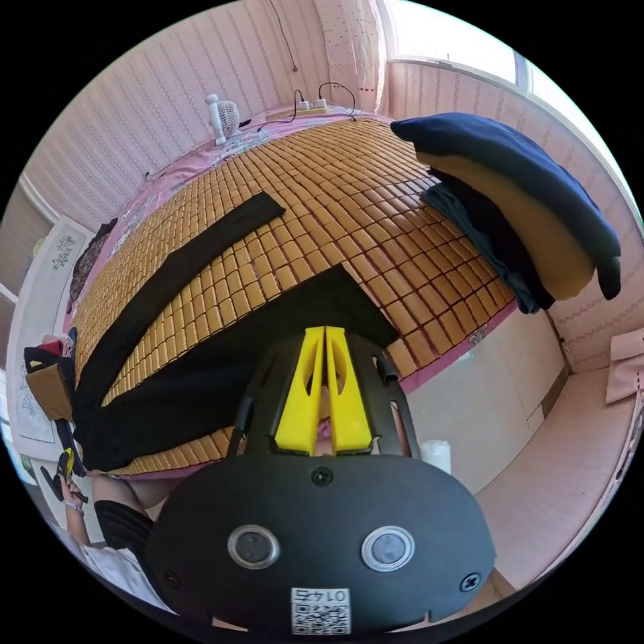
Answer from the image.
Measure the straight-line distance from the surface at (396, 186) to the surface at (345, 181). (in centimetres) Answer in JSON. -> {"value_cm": 9.8}
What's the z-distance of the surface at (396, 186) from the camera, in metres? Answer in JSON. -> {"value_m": 0.272}
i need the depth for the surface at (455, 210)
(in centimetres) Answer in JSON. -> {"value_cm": 21.1}
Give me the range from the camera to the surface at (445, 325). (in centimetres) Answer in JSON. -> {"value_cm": 18.9}
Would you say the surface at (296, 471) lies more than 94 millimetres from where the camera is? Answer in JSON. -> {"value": false}
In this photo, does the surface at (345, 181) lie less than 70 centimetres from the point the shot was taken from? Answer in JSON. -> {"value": true}
